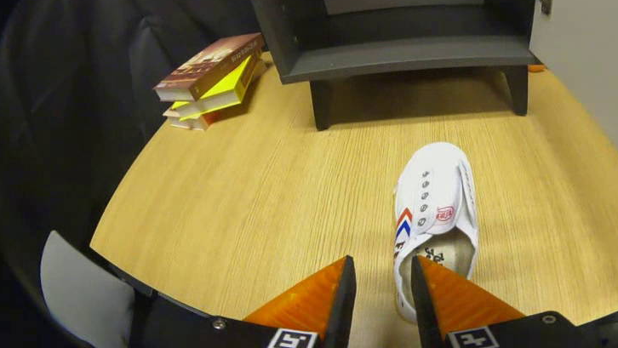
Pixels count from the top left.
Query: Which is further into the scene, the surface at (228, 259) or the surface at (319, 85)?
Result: Farther: the surface at (319, 85)
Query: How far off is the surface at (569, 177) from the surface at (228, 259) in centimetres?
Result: About 47.3 cm, straight-line.
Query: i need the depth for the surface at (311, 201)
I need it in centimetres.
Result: Depth: 36.9 cm.
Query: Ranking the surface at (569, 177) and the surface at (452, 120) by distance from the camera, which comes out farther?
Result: Looks like the surface at (452, 120).
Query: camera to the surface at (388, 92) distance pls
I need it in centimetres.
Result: That's 45.9 cm.
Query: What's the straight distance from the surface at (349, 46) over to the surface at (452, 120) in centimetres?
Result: 21.1 cm or so.
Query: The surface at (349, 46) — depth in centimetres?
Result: Looks like 39.0 cm.
